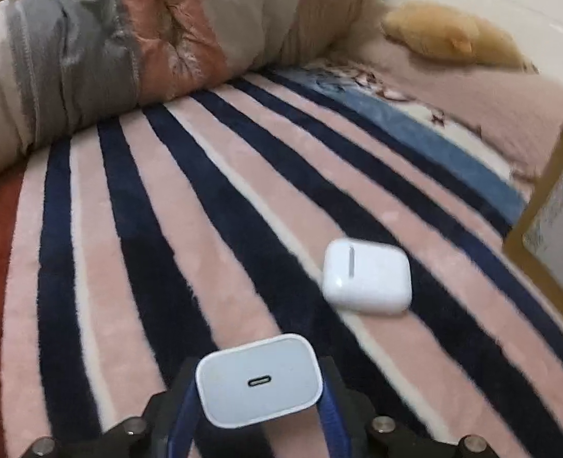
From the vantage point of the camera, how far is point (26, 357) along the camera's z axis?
0.130 metres

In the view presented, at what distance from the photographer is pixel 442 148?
12.64 inches

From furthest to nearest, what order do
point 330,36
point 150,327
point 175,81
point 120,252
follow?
point 330,36
point 175,81
point 120,252
point 150,327

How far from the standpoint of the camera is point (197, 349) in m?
0.146

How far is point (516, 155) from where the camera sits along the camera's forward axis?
0.974 ft

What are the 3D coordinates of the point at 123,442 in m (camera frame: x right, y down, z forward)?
(-0.039, 0.052, 0.058)

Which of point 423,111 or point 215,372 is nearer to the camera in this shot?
point 215,372

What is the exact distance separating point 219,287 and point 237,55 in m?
0.382

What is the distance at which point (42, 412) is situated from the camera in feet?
0.355

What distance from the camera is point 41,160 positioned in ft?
1.023

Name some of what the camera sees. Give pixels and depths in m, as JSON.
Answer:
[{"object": "charger", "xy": [258, 381], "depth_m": 0.097}, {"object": "bed", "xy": [1, 347], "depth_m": 0.133}, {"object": "earbud case", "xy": [366, 276], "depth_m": 0.163}]

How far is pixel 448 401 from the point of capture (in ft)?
0.414

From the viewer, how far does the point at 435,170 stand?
28.6cm

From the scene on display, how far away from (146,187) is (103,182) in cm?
5.5

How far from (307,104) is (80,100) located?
28.8cm

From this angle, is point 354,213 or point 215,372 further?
point 354,213

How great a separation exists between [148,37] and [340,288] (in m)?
0.385

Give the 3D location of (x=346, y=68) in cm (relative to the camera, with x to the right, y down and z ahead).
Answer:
(12.4, -30.4, 53.2)
